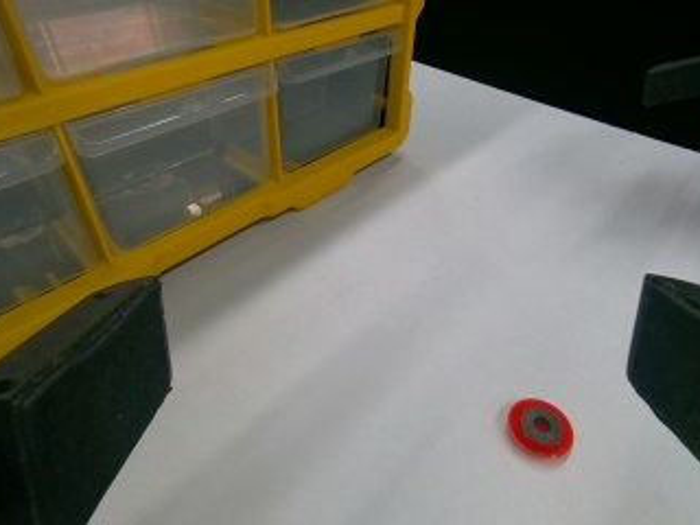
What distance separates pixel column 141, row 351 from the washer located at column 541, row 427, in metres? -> 0.193 m
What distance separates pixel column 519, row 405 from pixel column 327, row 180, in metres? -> 0.204 m
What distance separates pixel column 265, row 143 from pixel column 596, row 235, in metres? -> 0.237 m
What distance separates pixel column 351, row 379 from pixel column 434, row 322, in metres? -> 0.061 m
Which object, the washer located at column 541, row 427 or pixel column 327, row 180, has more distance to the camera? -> pixel column 327, row 180
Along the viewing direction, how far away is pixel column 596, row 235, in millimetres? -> 335 mm
